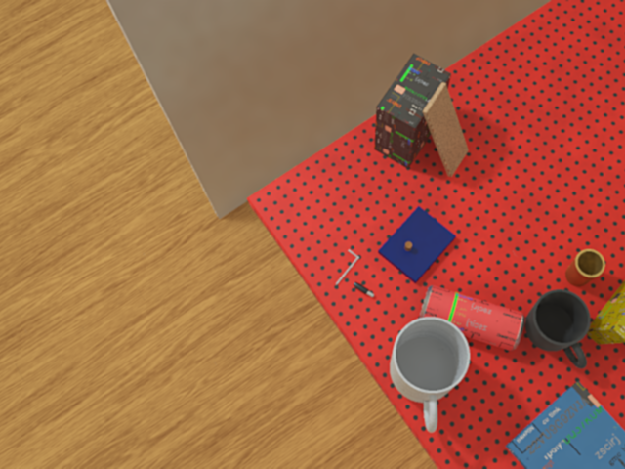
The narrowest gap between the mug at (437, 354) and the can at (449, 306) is 1.0 cm.
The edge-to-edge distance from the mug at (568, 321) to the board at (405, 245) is 14.3 cm.
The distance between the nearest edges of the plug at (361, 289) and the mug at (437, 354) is 7.4 cm.
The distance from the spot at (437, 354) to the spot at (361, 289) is 13.6 cm.
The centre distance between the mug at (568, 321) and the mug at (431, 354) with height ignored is 18.6 cm.
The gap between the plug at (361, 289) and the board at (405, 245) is 5.0 cm.
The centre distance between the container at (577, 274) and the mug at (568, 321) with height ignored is 8.6 cm.
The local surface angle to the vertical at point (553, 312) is 90 deg.
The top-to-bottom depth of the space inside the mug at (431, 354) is 11.5 cm.
